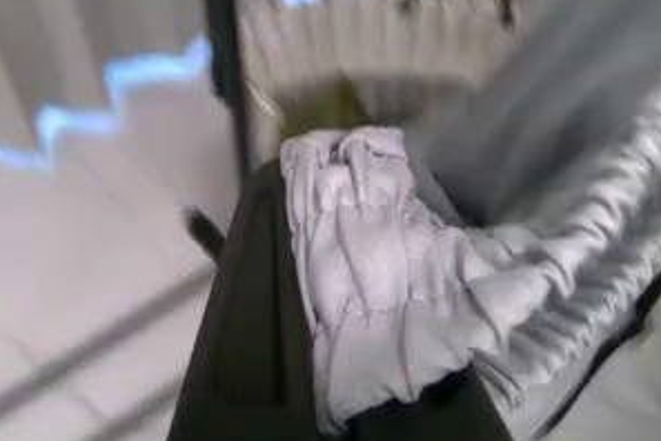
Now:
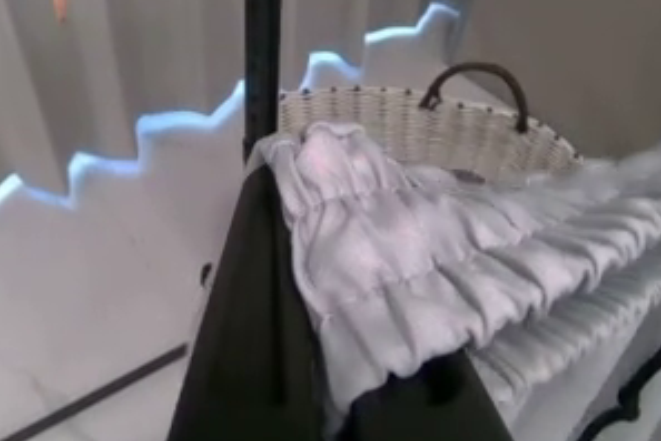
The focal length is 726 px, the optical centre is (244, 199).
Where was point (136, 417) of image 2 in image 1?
[129, 371]
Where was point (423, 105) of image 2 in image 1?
[401, 8]
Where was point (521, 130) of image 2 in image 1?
[507, 22]
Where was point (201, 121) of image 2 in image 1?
[175, 66]
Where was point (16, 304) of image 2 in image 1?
out of view
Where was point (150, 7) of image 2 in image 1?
out of view
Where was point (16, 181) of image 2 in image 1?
out of view
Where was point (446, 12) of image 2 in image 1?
out of view
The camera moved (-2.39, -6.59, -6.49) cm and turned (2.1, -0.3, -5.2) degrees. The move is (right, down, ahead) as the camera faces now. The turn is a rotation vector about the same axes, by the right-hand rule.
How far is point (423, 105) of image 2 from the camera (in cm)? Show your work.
Match in image 1: (401, 8)
Lens distortion: small
Corrected for the turn = (401, 8) rotated by (-2.1, 0.3, 5.2) degrees = (419, 51)
Disparity in y = 51 - 105 = -54 px
Pixels from centre = 51 - 199 = -148 px
Depth = (focal length × move down - pixels from centre × move ahead) / disparity = (726 × (-6.59) - (-148) × (-6.49)) / (-54) = (-4784.34 - 960.52) / (-54) = -5744.86 / (-54) = 106.4 cm
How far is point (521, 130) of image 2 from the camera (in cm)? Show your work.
Match in image 1: (507, 22)
Lens distortion: small
Corrected for the turn = (507, 22) rotated by (-2.1, 0.3, 5.2) degrees = (523, 74)
Disparity in y = 74 - 130 = -56 px
Pixels from centre = 74 - 199 = -125 px
Depth = (focal length × move down - pixels from centre × move ahead) / disparity = (726 × (-6.59) - (-125) × (-6.49)) / (-56) = (-4784.34 - 811.25) / (-56) = -5595.59 / (-56) = 99.9 cm
